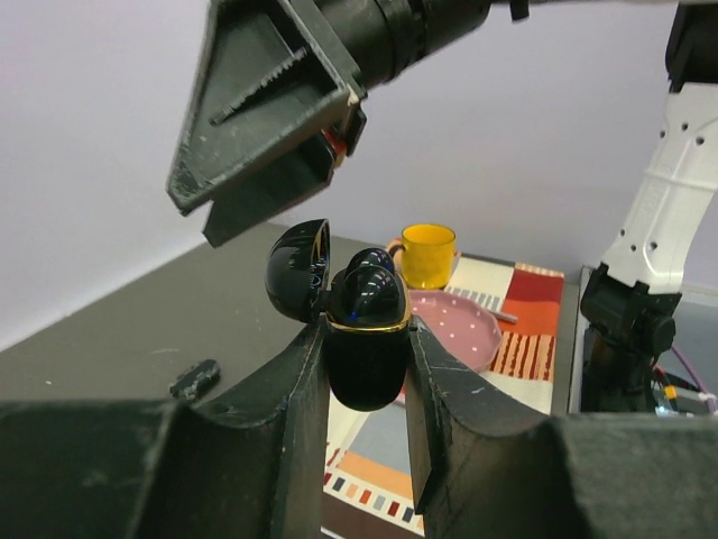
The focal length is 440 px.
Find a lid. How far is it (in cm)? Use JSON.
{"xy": [296, 270], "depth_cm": 11.8}
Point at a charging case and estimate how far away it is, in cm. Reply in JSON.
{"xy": [365, 338], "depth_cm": 11.6}
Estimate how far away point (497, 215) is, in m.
0.817
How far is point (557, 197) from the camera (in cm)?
76.1
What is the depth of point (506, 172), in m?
0.778
